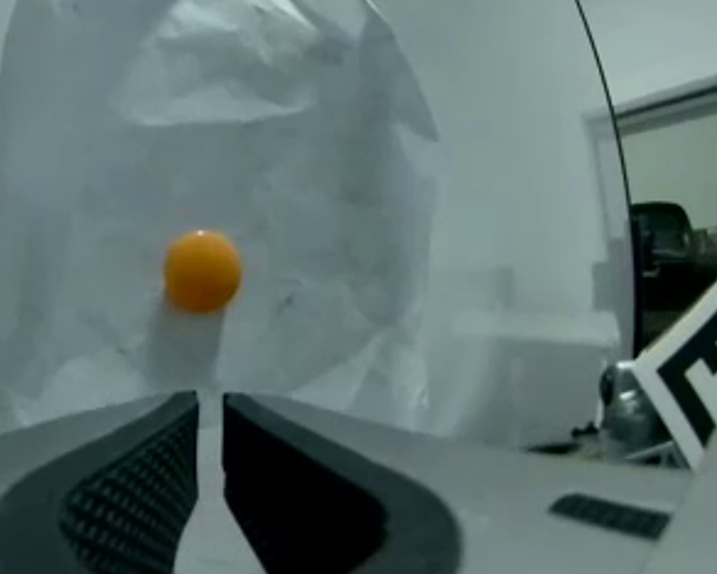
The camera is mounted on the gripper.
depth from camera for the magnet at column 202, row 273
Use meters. It's roughly 0.122m from the lens.
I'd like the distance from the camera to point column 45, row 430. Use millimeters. About 62mm from the camera.
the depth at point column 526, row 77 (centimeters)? 35.6cm or so.
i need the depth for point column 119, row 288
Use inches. 4.2in or so.
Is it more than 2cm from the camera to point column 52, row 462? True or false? True
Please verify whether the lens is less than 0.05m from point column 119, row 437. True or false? False
